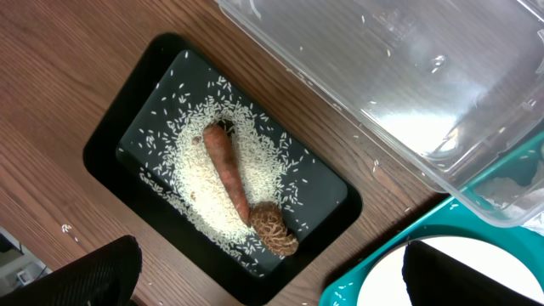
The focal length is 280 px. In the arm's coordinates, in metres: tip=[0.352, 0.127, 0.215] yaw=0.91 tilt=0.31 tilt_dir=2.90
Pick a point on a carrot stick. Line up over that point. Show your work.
Carrot stick: pixel (214, 135)
Spot straight below the gripper: (297, 151)
Error right in the image ≈ -0.088 m
Error up in the image ≈ 0.018 m
Image right, in the arm's axes = (cos(yaw), sin(yaw)) = (cos(0.91), sin(0.91)) = (0.614, 0.790)
Image up, in the arm's axes = (-sin(yaw), cos(yaw)) = (-0.790, 0.614)
Move = error right * image right + error up * image up = -0.088 * (0.614, 0.790) + 0.018 * (-0.790, 0.614) = (-0.068, -0.058) m
Target = tip + move = (0.352, 0.127) + (-0.068, -0.058) = (0.284, 0.069) m
Distance to move = sqrt((-0.068)^2 + (-0.058)^2) = 0.089 m
Lined up already (within 0.02 m)? 0.089 >= 0.02, so no
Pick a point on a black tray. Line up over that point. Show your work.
Black tray: pixel (116, 158)
Spot straight below the gripper: (297, 151)
Error right in the image ≈ -0.225 m
Error up in the image ≈ -0.015 m
Image right, in the arm's axes = (cos(yaw), sin(yaw)) = (cos(0.91), sin(0.91)) = (0.614, 0.790)
Image up, in the arm's axes = (-sin(yaw), cos(yaw)) = (-0.790, 0.614)
Move = error right * image right + error up * image up = -0.225 * (0.614, 0.790) + (-0.015) * (-0.790, 0.614) = (-0.126, -0.187) m
Target = tip + move = (0.352, 0.127) + (-0.126, -0.187) = (0.226, -0.060) m
Distance to move = sqrt((-0.126)^2 + (-0.187)^2) = 0.225 m
Lined up already (within 0.02 m)? 0.225 >= 0.02, so no
